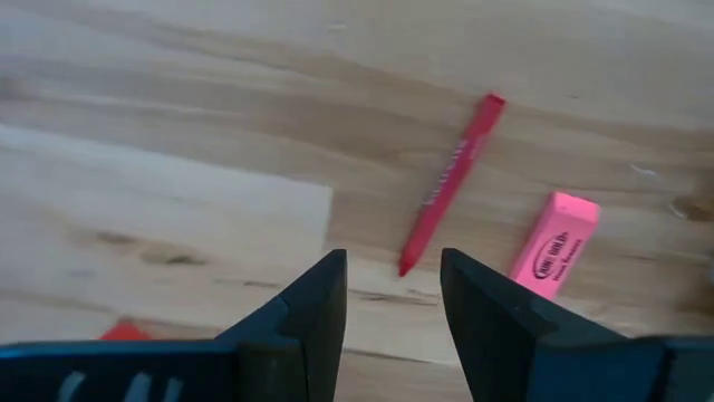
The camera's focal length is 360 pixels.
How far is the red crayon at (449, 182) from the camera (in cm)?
16.1
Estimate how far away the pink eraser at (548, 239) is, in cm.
16.6
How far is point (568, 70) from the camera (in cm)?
13.9
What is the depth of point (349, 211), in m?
0.164
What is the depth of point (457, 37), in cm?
13.6
